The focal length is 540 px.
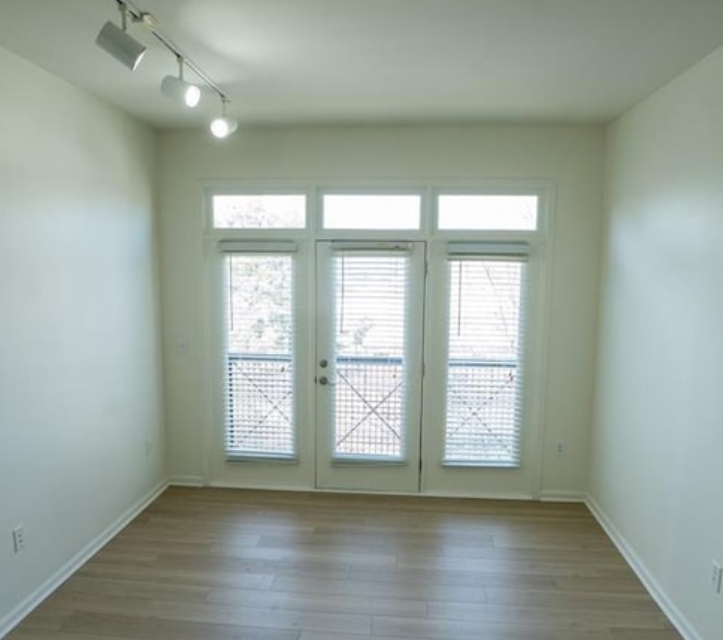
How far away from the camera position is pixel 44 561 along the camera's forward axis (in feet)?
8.80

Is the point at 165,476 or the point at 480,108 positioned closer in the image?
the point at 480,108

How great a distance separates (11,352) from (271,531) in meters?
1.93

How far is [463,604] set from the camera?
8.95 feet

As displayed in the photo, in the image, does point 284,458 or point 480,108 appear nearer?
point 480,108

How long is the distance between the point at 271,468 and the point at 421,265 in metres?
1.95

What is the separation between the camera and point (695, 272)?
2663 millimetres

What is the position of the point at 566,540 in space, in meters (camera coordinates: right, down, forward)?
(1.31, 1.41, 3.47)

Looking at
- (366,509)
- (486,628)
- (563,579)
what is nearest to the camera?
(486,628)

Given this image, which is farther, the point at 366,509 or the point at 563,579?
the point at 366,509

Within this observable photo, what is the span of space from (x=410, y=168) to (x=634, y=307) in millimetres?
1727

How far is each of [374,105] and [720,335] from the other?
2223mm

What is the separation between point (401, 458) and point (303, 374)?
38.6 inches

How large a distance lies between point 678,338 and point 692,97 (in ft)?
3.81

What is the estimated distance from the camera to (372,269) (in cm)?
397

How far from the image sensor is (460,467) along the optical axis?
4088 millimetres

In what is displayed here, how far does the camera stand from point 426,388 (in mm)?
4035

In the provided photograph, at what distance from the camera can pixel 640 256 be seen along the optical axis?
329 centimetres

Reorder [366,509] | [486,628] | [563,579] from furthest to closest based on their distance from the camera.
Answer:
[366,509] → [563,579] → [486,628]

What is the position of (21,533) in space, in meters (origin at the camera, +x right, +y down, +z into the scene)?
(-1.68, 1.05, 2.51)

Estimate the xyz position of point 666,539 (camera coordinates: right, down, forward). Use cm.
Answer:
(156, 113, 282)

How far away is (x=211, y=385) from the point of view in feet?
13.4

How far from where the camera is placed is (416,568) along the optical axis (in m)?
3.05
